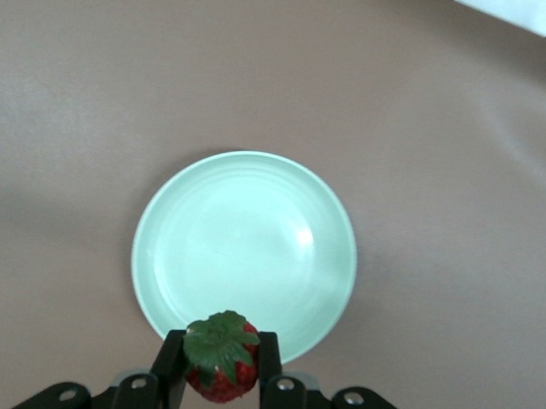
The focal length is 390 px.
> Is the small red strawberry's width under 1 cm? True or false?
False.
